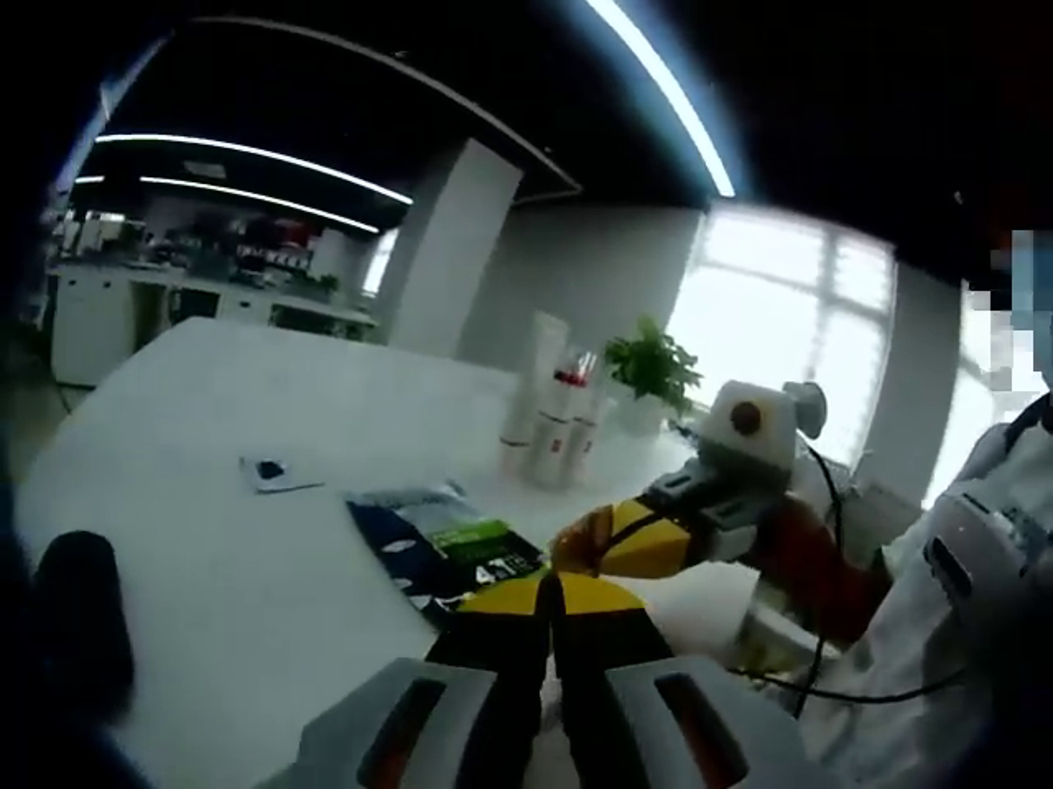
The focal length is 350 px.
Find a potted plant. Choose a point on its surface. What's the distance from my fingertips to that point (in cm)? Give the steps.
Where the fingertips would meet: pixel (536, 550), depth: about 12.4 cm
Potted plant: pixel (649, 362), depth: about 112.1 cm
Forward = object depth - fingertip depth = 112.1 - 12.4 = 99.7 cm
Right of the fingertips: about 35.6 cm
Down from the fingertips: about -22.7 cm
Distance = sqrt(forward^2 + right^2 + down^2) = sqrt(99.7^2 + 35.6^2 + (-22.7)^2) = 108.3 cm
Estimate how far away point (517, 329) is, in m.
3.433
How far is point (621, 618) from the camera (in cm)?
7.0
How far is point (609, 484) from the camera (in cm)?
48.9
